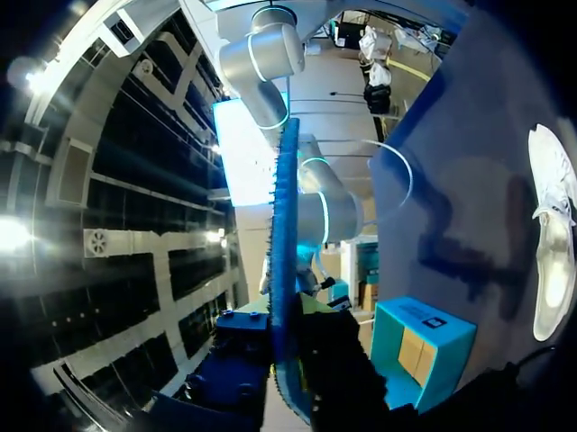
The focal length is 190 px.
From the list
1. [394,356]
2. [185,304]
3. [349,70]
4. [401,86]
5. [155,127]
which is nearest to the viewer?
[394,356]

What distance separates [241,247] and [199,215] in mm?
3911

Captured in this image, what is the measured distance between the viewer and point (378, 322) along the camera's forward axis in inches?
21.84

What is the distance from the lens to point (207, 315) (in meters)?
5.44

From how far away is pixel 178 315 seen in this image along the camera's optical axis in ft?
13.69

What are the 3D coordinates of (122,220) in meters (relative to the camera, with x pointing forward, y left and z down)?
(2.828, 3.358, 0.006)

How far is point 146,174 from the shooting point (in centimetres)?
343.3

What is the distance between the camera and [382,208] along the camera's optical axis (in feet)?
2.69

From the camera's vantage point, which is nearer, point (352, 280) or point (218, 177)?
point (352, 280)

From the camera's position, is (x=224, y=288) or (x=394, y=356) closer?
(x=394, y=356)

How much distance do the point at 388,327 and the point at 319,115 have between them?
2243 mm

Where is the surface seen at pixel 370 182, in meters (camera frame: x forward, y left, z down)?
(2.051, -0.978, -0.450)

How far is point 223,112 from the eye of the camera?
1348mm

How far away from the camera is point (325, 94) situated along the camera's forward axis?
201.1 centimetres

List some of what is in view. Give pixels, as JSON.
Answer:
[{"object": "insole", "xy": [287, 270]}, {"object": "white shoe", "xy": [552, 242]}]

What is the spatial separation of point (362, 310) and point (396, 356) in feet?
4.05

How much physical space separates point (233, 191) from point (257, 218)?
20.60 inches

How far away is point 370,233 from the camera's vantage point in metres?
2.10
